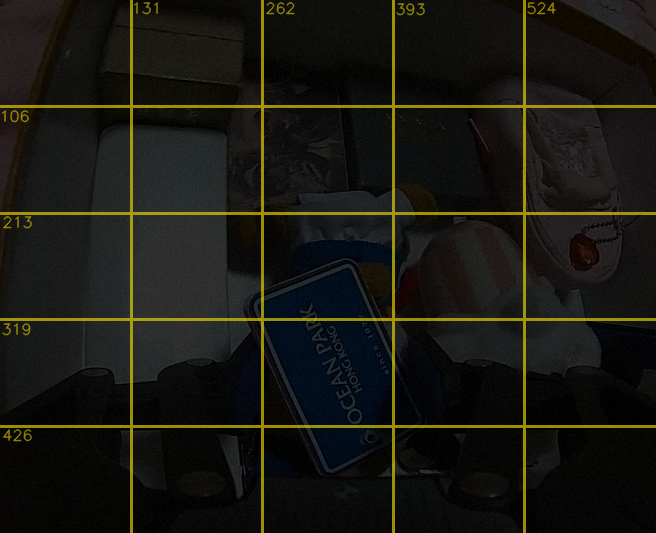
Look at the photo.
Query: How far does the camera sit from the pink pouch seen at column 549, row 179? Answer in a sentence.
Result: Looking through the camera, the pink pouch seen at column 549, row 179 is about 0.230 m away.
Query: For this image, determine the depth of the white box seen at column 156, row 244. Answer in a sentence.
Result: The estimated depth of the white box seen at column 156, row 244 from the camera is 0.179 m.
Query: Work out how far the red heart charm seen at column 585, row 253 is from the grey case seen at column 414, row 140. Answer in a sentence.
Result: A straight line from the red heart charm seen at column 585, row 253 to the grey case seen at column 414, row 140 would be 0.110 m long.
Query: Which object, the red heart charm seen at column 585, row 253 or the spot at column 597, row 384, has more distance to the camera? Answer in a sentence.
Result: Between the red heart charm seen at column 585, row 253 and the spot at column 597, row 384, the one lying at greater depth is the red heart charm seen at column 585, row 253.
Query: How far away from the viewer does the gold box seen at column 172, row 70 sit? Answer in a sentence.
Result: The depth of the gold box seen at column 172, row 70 is 0.170 m.
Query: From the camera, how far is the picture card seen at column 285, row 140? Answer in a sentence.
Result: As far as I can tell, the picture card seen at column 285, row 140 is 0.219 m from the camera.
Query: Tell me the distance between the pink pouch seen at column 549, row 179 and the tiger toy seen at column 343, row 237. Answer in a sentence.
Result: The 3D distance between the pink pouch seen at column 549, row 179 and the tiger toy seen at column 343, row 237 comes to 0.127 m.
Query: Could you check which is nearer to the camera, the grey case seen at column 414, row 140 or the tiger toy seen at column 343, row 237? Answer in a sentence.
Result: Between the grey case seen at column 414, row 140 and the tiger toy seen at column 343, row 237, the one closer to the camera is the tiger toy.
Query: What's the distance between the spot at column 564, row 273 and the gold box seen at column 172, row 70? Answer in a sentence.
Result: The actual distance between the spot at column 564, row 273 and the gold box seen at column 172, row 70 is close to 0.209 m.
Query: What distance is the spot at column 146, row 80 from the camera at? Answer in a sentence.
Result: The photo places the spot at column 146, row 80 at a depth of 0.168 m.
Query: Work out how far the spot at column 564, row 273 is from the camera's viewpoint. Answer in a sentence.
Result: The distance between the lens and the spot at column 564, row 273 is 0.228 m.
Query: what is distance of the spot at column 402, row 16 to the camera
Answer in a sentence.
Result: The depth of the spot at column 402, row 16 is 0.205 m.
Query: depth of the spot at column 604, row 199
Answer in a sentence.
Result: The spot at column 604, row 199 appears at a camera distance of 0.243 m.
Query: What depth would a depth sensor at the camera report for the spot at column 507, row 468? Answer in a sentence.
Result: The photo places the spot at column 507, row 468 at a depth of 0.063 m.
